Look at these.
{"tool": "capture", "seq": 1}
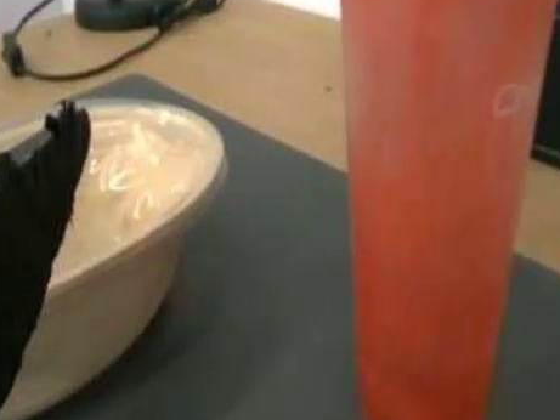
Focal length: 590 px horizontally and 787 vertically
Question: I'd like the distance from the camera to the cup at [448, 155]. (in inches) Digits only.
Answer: 7.6

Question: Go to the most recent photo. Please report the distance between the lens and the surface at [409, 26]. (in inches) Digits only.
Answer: 7.0

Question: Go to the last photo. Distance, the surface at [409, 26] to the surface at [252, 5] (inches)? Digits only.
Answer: 26.3

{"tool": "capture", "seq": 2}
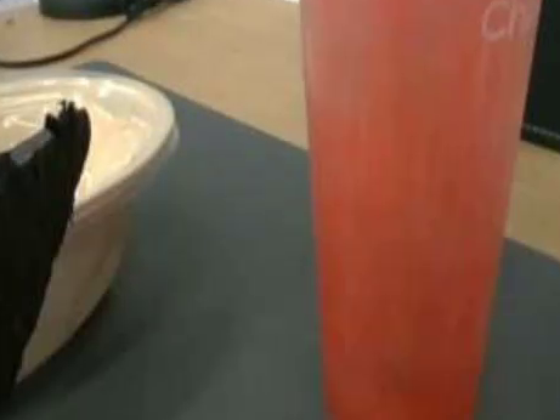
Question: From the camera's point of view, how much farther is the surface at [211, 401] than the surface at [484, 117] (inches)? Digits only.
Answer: 4.0

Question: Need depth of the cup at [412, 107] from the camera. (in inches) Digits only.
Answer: 6.1

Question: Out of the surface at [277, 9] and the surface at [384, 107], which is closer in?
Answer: surface at [384, 107]

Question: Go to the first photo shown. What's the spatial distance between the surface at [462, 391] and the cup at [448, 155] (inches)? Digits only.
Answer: 3.4

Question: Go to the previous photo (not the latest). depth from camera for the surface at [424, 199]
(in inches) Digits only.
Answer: 7.9

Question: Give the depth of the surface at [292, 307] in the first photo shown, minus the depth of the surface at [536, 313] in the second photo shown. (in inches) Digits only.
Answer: 2.4

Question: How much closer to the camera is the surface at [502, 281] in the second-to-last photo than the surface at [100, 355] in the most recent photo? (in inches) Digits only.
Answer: 2.2

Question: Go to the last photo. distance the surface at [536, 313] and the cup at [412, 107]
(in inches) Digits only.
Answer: 6.7

